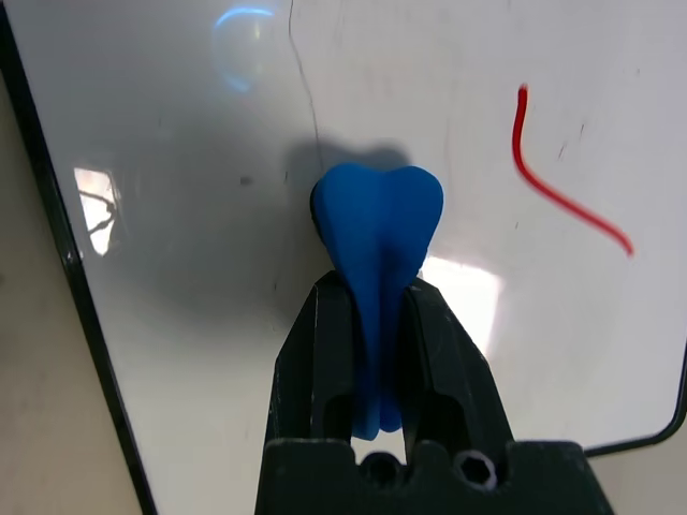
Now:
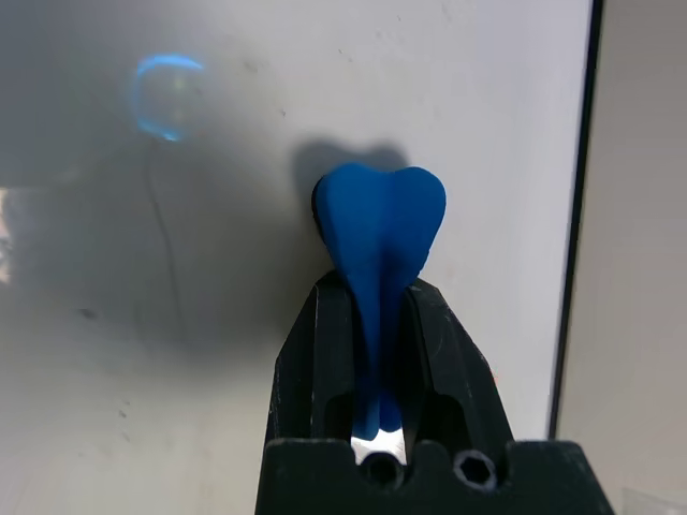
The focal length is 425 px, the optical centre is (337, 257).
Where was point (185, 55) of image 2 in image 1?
out of view
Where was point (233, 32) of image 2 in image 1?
out of view
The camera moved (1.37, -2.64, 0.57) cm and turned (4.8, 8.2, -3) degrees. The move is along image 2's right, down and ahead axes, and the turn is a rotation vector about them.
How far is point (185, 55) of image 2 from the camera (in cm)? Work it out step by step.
Same point in image 1: out of view, so can't triangulate
Depth: about 9.9 cm
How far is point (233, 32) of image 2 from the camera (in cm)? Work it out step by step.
Same point in image 1: out of view, so can't triangulate
Depth: about 10.1 cm
